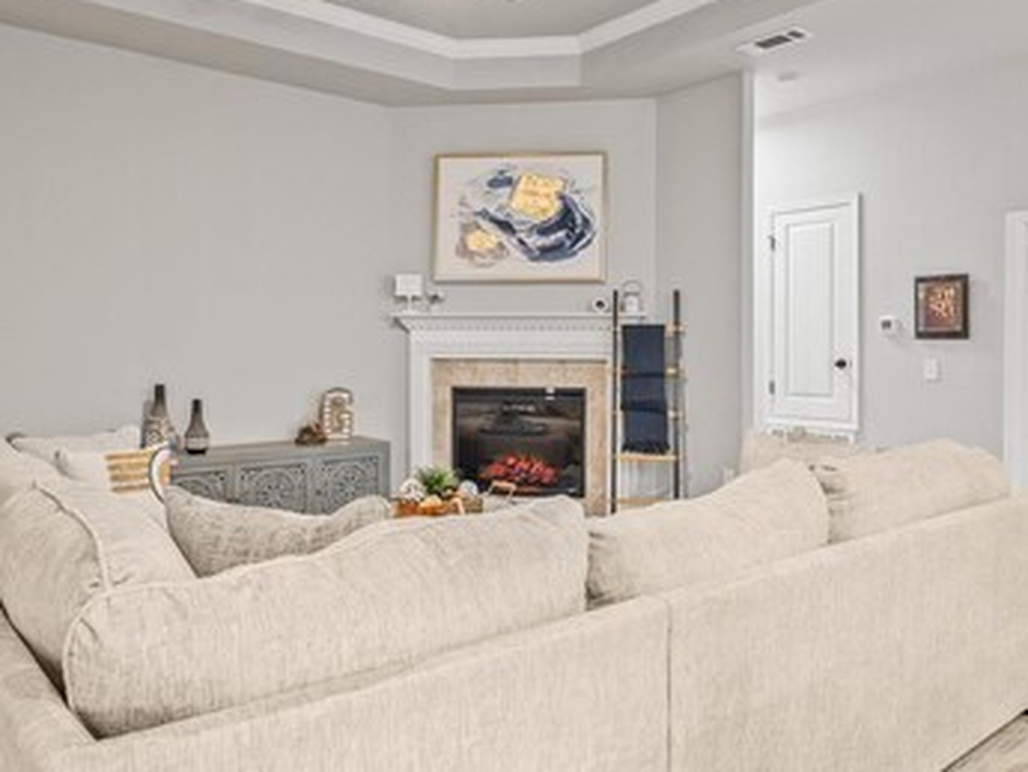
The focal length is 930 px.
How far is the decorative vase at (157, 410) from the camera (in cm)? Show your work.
Edges: (156, 382), (161, 446)
Actual size: about 34.4 cm
Size in pixels = sqrt((161 - 156)^2 + (446 - 382)^2) = 64 px
Distance = focal length * actual size / size in pixels = 930 * 34.4 / 64 = 499.9 cm
